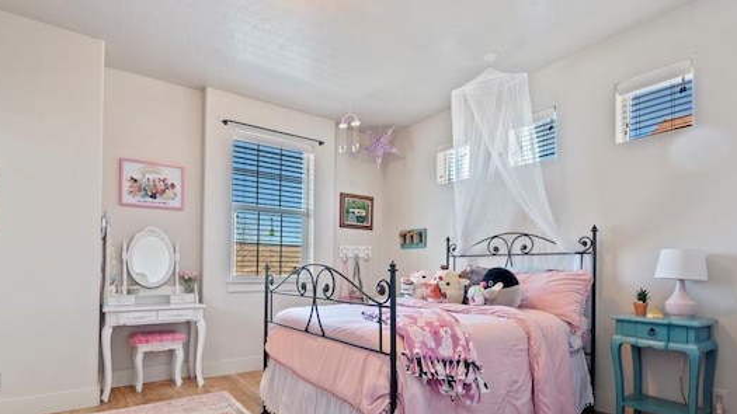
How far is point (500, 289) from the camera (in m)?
2.904
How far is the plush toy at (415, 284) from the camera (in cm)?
340.4
